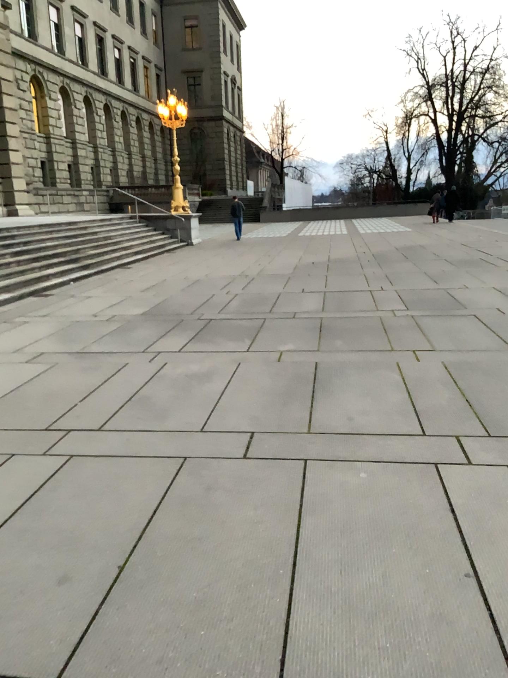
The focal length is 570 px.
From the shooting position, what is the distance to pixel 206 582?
232cm

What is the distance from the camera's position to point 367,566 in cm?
238

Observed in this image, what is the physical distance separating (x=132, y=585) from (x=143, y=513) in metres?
0.56

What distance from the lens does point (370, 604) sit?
2158 mm

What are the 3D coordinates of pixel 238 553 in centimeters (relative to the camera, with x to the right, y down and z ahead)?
(-7, 98, 251)

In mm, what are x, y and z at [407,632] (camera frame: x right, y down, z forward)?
(550, 1071, 2010)

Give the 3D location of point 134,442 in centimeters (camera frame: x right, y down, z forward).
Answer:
(-78, 73, 375)

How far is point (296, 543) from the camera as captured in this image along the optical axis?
2.56 meters

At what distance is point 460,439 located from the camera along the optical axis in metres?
3.55

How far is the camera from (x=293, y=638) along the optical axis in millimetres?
2016

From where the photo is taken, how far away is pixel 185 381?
16.4 ft

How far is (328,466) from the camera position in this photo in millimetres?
3301

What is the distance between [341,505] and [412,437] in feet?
3.23

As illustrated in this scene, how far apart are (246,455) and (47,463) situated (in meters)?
1.23

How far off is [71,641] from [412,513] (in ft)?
5.32

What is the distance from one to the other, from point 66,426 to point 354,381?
2.34 m

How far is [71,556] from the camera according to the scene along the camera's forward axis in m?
2.55
